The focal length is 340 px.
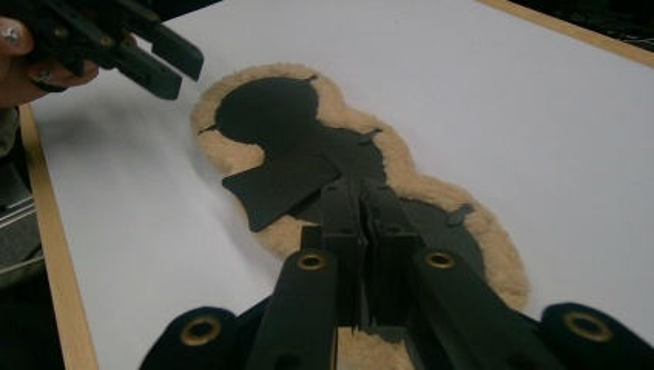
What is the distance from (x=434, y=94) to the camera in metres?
0.32

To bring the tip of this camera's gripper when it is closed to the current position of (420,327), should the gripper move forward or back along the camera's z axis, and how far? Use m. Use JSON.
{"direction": "back", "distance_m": 0.045}

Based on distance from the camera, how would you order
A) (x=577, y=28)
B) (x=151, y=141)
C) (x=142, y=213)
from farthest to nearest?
(x=577, y=28), (x=151, y=141), (x=142, y=213)

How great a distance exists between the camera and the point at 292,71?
12.26 inches

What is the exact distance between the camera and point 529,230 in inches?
9.09

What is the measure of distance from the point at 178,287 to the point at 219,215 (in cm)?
5.8

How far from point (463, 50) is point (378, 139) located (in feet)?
0.66

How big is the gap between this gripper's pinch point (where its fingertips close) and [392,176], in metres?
0.12

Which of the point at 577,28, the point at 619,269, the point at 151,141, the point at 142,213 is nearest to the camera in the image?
the point at 619,269

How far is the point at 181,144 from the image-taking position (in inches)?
11.87

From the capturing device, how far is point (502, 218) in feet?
0.78

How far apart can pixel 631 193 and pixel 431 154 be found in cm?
14.5

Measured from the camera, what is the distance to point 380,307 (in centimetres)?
7.9

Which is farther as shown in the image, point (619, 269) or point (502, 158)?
point (502, 158)

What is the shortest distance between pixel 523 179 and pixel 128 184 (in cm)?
31.7

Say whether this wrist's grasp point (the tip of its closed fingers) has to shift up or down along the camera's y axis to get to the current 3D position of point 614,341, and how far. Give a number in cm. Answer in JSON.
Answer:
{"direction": "down", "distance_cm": 1.8}

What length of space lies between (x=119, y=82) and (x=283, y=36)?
192 millimetres

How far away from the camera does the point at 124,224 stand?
25.2cm

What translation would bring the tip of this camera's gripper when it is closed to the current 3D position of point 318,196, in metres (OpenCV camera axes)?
(-0.014, 0.001, 0.108)

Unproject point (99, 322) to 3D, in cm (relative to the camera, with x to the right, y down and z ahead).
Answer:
(-14.2, 8.7, 20.8)

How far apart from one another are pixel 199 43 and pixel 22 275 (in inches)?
11.70

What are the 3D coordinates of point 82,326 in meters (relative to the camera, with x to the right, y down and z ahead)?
(-0.155, 0.090, 0.211)

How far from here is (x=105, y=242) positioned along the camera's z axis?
0.799 feet

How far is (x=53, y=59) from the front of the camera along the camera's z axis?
24.3 centimetres

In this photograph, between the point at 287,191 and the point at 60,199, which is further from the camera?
the point at 60,199

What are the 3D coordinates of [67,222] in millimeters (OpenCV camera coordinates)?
(-200, 29, 256)
